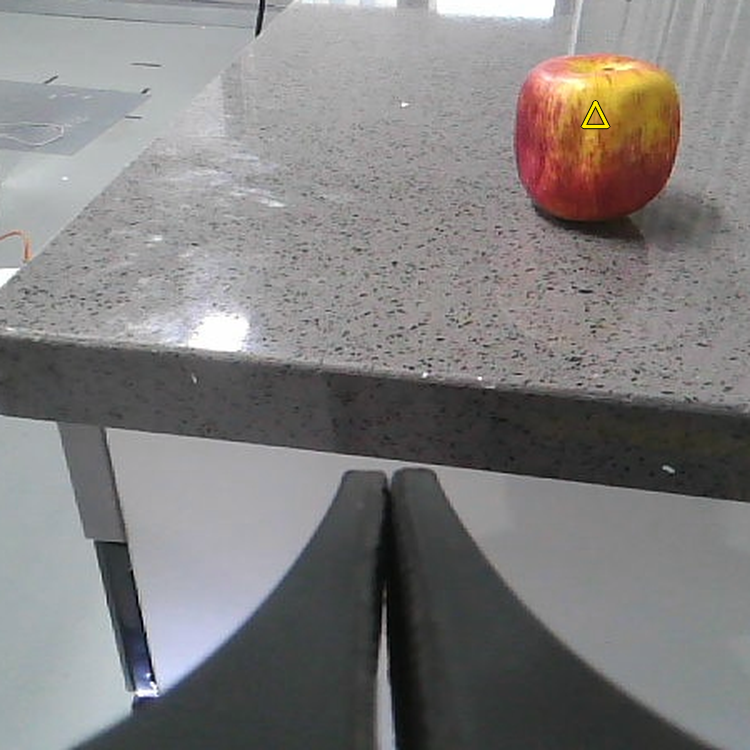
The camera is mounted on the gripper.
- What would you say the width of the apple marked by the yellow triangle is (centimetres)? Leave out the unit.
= 7
